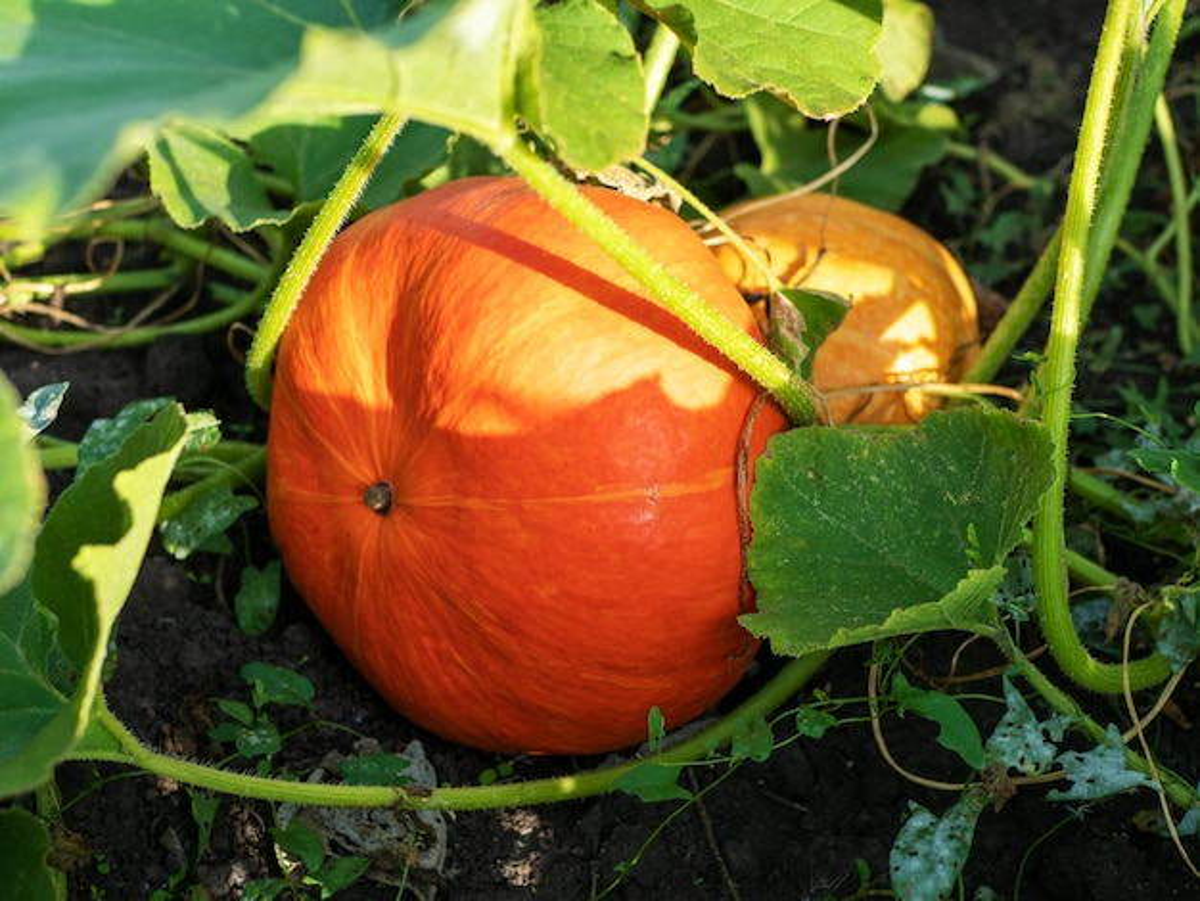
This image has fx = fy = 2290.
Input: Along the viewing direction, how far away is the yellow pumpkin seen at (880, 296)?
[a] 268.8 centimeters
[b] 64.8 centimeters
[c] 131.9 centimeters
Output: [c]
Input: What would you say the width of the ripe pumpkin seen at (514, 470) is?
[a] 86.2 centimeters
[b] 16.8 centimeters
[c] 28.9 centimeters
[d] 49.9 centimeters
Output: [c]
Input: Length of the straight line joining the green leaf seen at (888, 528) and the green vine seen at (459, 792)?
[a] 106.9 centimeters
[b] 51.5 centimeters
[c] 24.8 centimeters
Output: [c]
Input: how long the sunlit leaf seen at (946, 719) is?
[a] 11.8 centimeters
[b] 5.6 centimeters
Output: [b]
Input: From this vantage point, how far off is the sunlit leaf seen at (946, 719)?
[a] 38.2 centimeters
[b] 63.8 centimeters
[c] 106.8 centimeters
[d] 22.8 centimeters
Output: [c]
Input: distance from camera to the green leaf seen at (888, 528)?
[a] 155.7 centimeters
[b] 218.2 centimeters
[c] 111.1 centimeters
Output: [c]
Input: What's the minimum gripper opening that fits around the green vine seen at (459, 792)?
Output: 0.9 centimeters
